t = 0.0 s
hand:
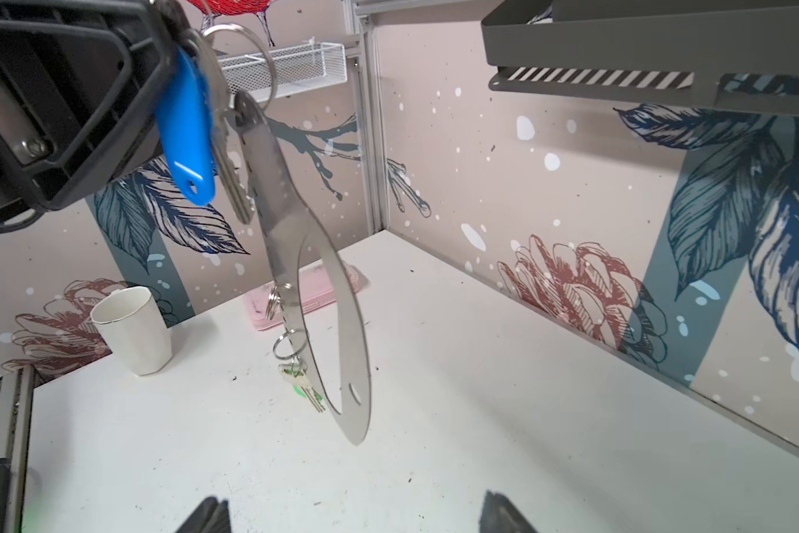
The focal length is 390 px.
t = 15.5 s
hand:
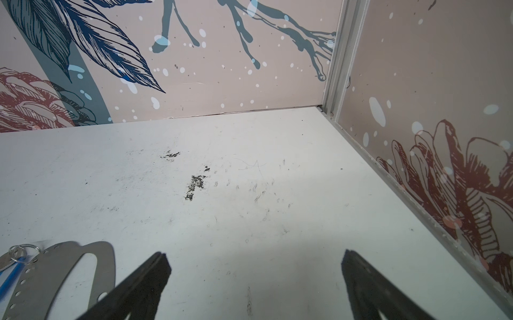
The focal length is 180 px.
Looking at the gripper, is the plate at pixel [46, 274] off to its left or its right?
left

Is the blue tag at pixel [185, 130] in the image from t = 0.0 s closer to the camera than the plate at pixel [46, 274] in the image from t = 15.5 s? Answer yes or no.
yes

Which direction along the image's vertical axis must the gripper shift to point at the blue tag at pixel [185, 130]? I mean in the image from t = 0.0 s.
up

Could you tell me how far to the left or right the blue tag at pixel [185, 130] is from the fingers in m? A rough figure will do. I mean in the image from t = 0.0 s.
left 0.05

